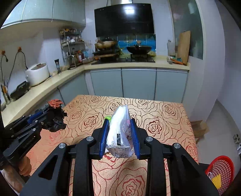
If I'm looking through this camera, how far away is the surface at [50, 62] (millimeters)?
Close to 820 mm.
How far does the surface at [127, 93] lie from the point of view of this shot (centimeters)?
It's roughly 104.7 cm from the lens.
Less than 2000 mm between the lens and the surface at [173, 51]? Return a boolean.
True
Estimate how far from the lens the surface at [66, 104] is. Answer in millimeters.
I'd say 735 mm.
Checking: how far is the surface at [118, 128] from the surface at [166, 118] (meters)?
Around 0.315 m, point to point.
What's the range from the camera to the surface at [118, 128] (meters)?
About 0.100 m.
